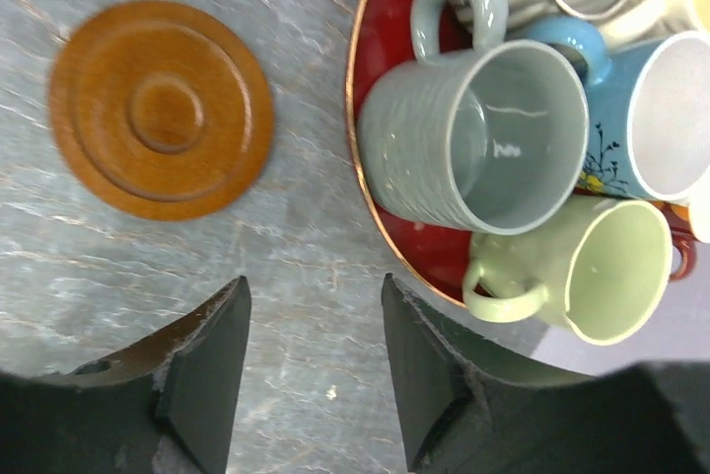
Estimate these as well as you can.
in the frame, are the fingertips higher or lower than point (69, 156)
Lower.
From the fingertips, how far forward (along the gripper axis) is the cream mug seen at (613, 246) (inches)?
3.2 inches.
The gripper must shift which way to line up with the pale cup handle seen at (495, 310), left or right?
Right.
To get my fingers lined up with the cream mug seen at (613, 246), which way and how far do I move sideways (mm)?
Right by 184 millimetres.
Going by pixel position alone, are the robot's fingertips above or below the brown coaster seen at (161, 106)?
Below.
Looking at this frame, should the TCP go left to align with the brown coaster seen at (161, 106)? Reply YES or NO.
YES.
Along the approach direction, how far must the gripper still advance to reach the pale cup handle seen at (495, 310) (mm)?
36 millimetres.
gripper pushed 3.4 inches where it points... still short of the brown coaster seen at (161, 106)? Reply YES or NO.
YES.
